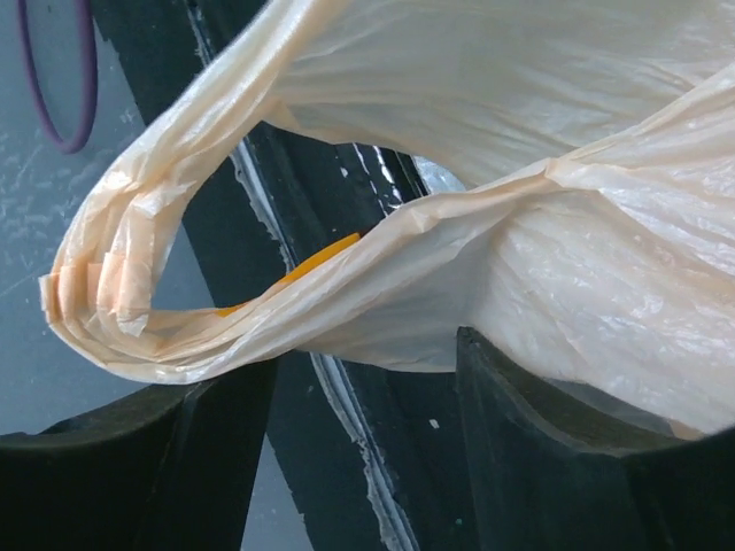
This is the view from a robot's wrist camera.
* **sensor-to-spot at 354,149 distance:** 22.4 centimeters
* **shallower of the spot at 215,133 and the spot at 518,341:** the spot at 215,133
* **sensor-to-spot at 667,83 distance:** 16.3 centimeters
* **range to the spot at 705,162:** 15.3 centimeters
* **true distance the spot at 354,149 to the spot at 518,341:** 11.4 centimeters
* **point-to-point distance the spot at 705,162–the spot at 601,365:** 7.3 centimeters
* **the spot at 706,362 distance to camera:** 14.5 centimeters
